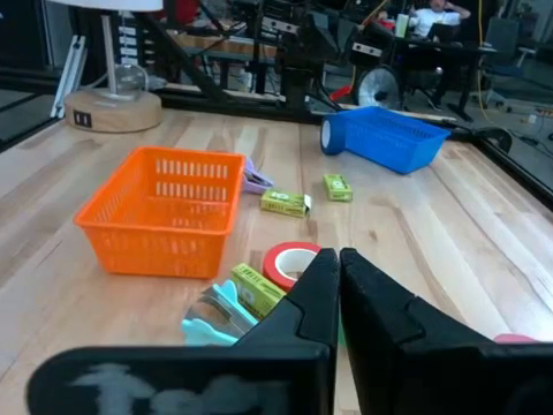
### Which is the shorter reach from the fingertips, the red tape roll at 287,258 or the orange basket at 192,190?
red tape roll

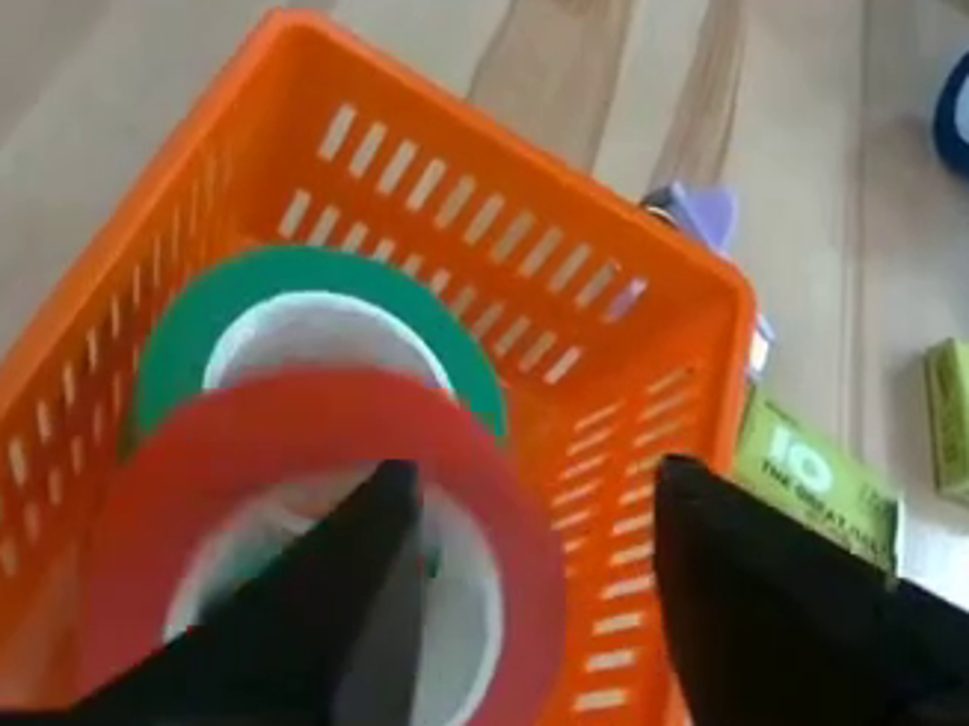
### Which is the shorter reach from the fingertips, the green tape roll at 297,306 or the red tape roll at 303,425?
red tape roll

